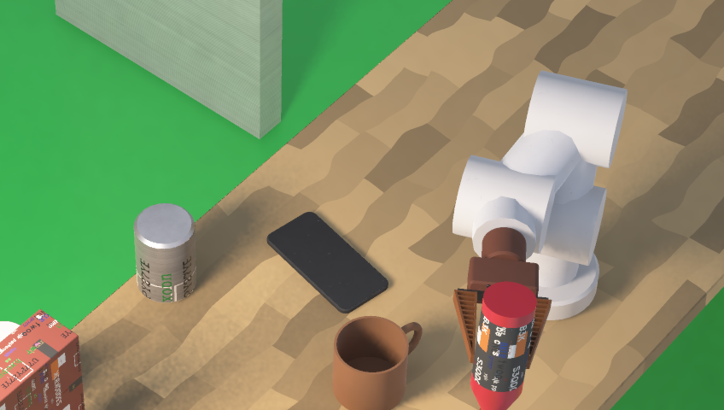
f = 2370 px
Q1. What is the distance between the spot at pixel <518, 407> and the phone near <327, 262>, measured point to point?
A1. The 3D distance between the spot at pixel <518, 407> and the phone near <327, 262> comes to 0.32 m.

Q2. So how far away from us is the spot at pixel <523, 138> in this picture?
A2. Measured from the camera, the spot at pixel <523, 138> is 2.82 m away.

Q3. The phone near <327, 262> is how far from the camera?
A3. The camera depth at the phone near <327, 262> is 2.98 m.

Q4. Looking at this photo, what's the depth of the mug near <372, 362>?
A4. The estimated depth of the mug near <372, 362> from the camera is 2.88 m.

